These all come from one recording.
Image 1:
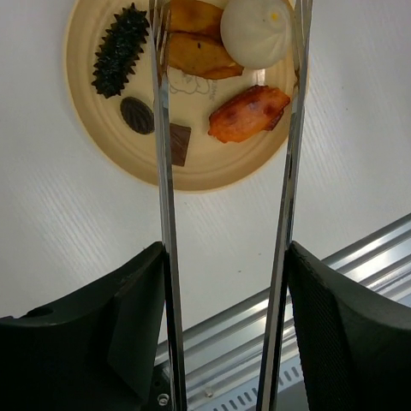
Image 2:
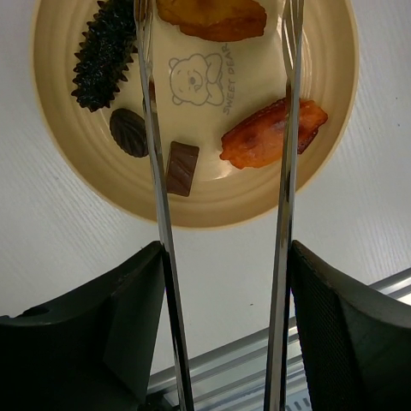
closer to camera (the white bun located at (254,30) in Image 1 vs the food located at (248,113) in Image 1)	white bun
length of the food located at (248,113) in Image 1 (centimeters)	7.8
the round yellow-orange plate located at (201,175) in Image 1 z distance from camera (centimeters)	31.3
